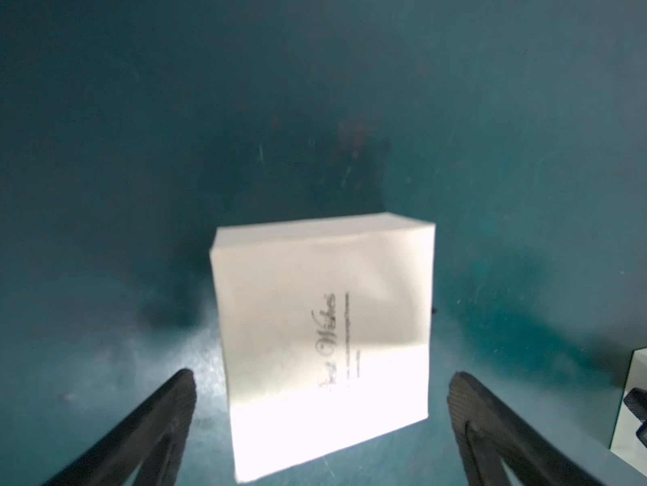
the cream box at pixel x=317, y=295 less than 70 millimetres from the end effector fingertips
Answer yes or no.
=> Yes.
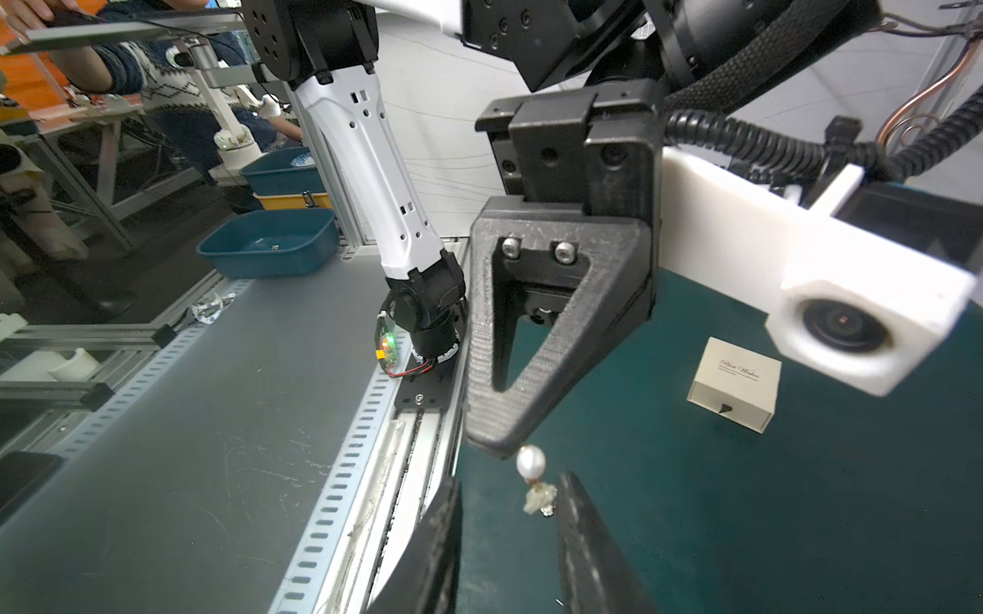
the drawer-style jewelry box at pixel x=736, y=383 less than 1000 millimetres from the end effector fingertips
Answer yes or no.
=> Yes.
